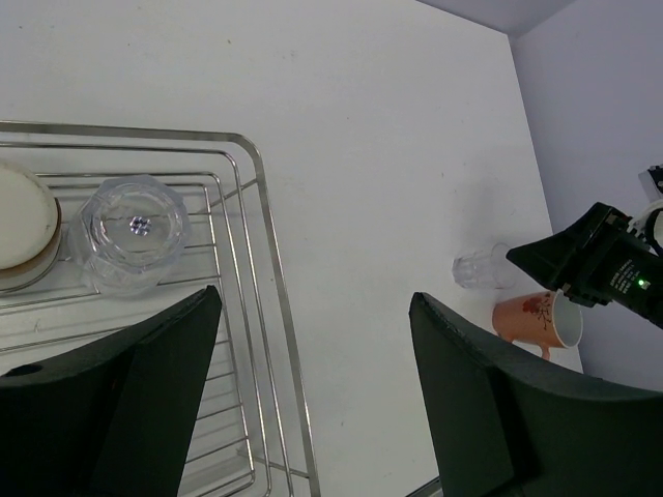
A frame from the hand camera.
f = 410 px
Operator: The rack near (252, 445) within 70 cm of the fingers' ends? Write 1 for yes and 0 for no.
Robot: 1
